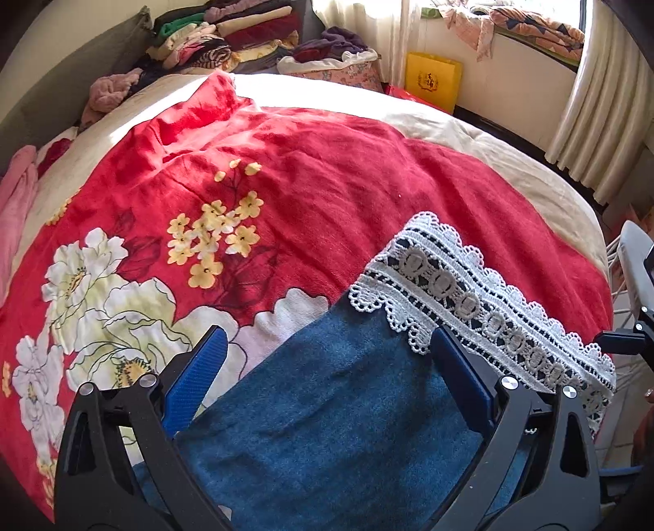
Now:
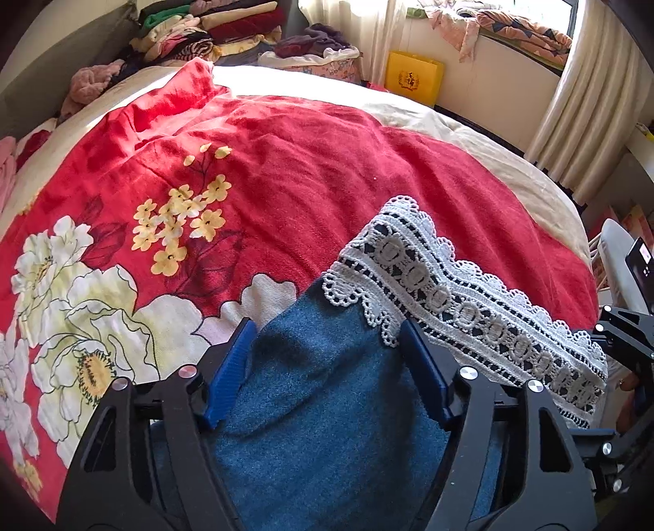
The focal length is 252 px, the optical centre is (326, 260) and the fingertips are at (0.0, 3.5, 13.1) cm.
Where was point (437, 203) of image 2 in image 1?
[458, 216]
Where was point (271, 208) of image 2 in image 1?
[303, 226]
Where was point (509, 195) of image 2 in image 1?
[527, 207]
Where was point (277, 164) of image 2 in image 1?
[307, 182]
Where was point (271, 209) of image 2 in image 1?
[303, 227]
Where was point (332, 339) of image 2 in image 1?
[355, 344]
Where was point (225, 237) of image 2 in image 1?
[260, 253]
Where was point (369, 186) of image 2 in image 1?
[394, 203]
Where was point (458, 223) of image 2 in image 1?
[479, 237]
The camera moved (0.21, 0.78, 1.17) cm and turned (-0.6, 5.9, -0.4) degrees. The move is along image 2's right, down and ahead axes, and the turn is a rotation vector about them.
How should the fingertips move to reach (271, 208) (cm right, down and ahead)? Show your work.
Same point in image 1: (303, 226)
Lens distortion: small
With the camera's turn undone = (303, 226) rotated by (0.6, -5.9, 0.4) degrees = (277, 223)
Disparity in y = 223 - 208 = 15 px
Pixels from centre = 223 - 260 = -37 px
Depth = (focal length * move down - pixels from centre * move ahead) / disparity = (252 * 0.78 - (-37) * 1.17) / 15 = (196.56 - (-43.29)) / 15 = 239.85 / 15 = 16.0 cm
Right of the camera = (x - centre x) * depth / focal length = (271 - 326) * 16.0 / 252 = -3.5 cm
Down from the camera = (y - centre y) * depth / focal length = (208 - 260) * 16.0 / 252 = -3.3 cm
Offset = (right, down, depth) - fingertips = (-3.5, -3.3, 16.0) - (0.0, 3.5, 13.1) = (-3.5, -6.8, 2.9) cm
If I closed now, would that point be between the fingertips? no
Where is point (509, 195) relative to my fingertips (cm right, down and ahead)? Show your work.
Same point in image 1: (527, 207)
Lens distortion: too large to triangulate
Estimated depth ≈ 17.7 cm
Right of the camera ≈ 16.5 cm
Down from the camera ≈ -5.9 cm
Offset = (right, down, depth) - fingertips = (16.5, -5.9, 17.7) - (0.0, 3.5, 13.1) = (16.5, -9.4, 4.6) cm
If I closed now, would that point be between the fingertips? no
